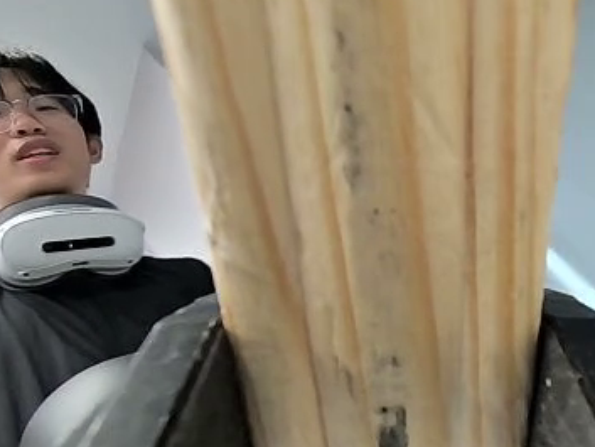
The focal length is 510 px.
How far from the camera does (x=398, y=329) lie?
66 mm

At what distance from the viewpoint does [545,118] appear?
6.1 centimetres

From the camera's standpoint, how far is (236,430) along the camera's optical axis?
0.07 meters

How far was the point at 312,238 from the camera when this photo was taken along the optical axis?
6.5cm

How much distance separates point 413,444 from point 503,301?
2.5cm

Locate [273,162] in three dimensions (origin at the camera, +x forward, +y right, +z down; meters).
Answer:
(0.065, -0.003, -0.007)

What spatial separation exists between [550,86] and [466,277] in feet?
0.08

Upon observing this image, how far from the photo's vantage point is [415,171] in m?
0.06

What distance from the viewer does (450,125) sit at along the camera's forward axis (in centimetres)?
6.1

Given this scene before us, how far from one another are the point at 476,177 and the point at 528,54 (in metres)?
0.01

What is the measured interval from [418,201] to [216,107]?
2.7 cm

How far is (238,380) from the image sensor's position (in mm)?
74

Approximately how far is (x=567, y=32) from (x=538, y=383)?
47 mm

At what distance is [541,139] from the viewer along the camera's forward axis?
61mm

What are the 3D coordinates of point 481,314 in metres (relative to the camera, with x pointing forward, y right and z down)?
(0.064, 0.024, 0.012)

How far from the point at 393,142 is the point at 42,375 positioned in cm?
71.4

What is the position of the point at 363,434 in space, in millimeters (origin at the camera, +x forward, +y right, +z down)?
(70, 9, 30)

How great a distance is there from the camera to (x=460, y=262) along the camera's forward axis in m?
0.06
